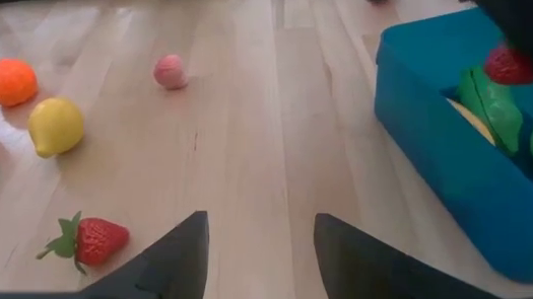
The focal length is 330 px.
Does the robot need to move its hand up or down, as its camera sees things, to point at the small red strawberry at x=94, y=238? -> As shown by the wrist cam, the gripper reaches the small red strawberry at x=94, y=238 in aim by moving down.
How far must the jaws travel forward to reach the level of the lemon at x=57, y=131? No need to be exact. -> The along-axis distance from the fingertips to the lemon at x=57, y=131 works out to 175 millimetres.
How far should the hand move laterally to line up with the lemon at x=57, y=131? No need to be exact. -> To be in line with the lemon at x=57, y=131, the fingertips should slide 154 millimetres left.
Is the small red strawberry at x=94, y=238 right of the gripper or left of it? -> With respect to the fingers, the small red strawberry at x=94, y=238 is located on the left.
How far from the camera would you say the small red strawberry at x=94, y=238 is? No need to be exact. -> In this image, the depth of the small red strawberry at x=94, y=238 is roughly 211 millimetres.
